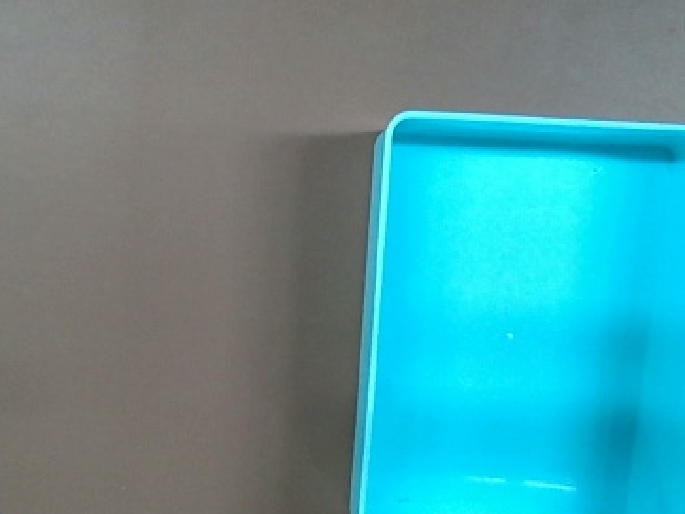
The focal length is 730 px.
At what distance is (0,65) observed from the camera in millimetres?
496

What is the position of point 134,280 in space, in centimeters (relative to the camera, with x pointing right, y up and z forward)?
(-15.4, -1.7, 53.0)

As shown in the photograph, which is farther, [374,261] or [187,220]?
[187,220]

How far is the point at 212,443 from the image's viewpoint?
0.557 m

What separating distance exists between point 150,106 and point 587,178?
1.061 ft

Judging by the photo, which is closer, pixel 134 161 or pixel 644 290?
pixel 134 161

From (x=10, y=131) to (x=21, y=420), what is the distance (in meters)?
0.218

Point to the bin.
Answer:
(378,359)

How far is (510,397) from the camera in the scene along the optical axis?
22.70 inches

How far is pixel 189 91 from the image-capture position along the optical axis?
514mm

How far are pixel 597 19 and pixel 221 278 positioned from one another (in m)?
0.328

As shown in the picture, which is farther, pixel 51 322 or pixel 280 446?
pixel 280 446

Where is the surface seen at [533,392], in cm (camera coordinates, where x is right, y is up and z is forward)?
(14.6, -10.4, 57.8)

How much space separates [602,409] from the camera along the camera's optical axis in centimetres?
58.6

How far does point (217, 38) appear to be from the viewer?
511 millimetres

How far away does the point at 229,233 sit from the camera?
0.533 m

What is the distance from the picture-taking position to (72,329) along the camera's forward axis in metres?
0.531

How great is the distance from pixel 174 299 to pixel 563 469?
0.333 meters
